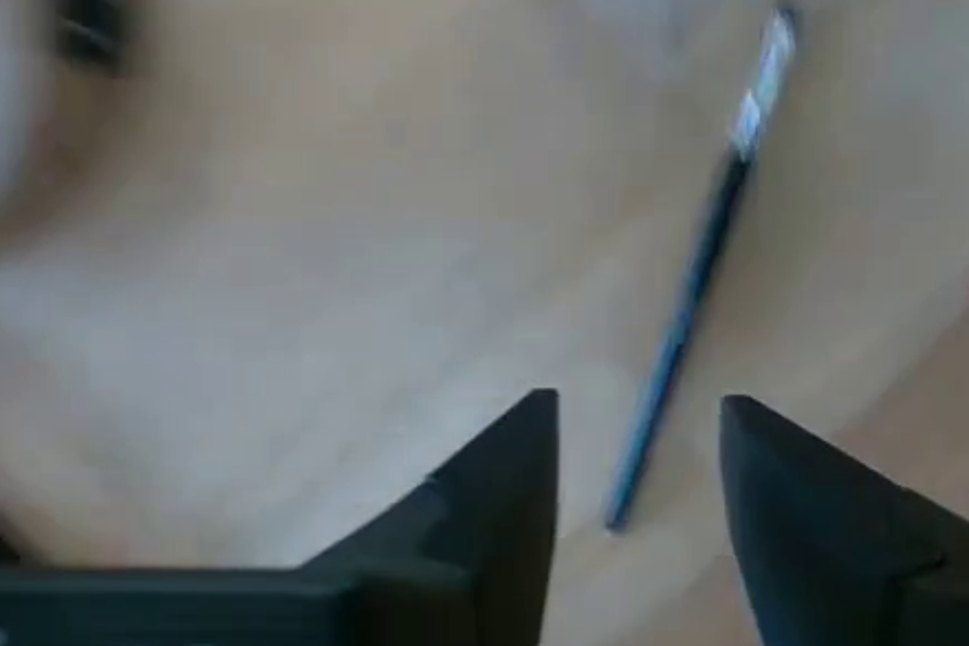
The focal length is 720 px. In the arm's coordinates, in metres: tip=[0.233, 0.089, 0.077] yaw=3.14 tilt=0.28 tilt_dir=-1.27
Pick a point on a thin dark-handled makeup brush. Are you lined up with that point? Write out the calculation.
Thin dark-handled makeup brush: pixel (692, 311)
Where the gripper would land: (654, 358)
Offset right in the picture ~ 0.009 m
Offset up in the picture ~ 0.012 m
Picture right, in the arm's axes = (cos(yaw), sin(yaw)) = (cos(3.14), sin(3.14)) = (-1.000, 0.002)
Picture up, in the arm's axes = (-sin(yaw), cos(yaw)) = (-0.002, -1.000)
Move = offset right * picture right + offset up * picture up = 0.009 * (-1.000, 0.002) + 0.012 * (-0.002, -1.000) = (-0.009, -0.012) m
Target = tip + move = (0.233, 0.089) + (-0.009, -0.012) = (0.224, 0.077) m
Distance to move = sqrt((-0.009)**2 + (-0.012)**2) = 0.015 m
Lined up (within 0.02 m)? 0.015 < 0.02, so yes
